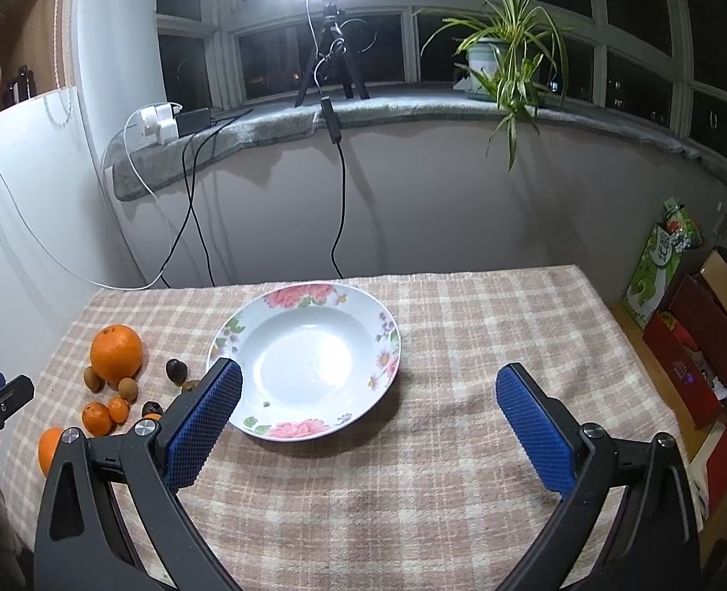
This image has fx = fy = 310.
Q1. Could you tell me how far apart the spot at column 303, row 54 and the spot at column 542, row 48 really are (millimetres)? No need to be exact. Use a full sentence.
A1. The estimated distance from the spot at column 542, row 48 to the spot at column 303, row 54 is 958 millimeters.

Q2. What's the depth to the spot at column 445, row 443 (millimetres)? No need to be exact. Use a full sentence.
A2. In this image, the depth of the spot at column 445, row 443 is roughly 217 millimeters.

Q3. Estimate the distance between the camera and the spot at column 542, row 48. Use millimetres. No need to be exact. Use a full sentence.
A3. The depth of the spot at column 542, row 48 is 281 millimeters.

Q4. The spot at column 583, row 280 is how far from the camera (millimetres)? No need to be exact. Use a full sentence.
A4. The spot at column 583, row 280 is at a depth of 330 millimeters.

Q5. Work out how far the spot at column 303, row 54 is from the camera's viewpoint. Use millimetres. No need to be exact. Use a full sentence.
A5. The spot at column 303, row 54 has a depth from the camera of 887 millimeters.

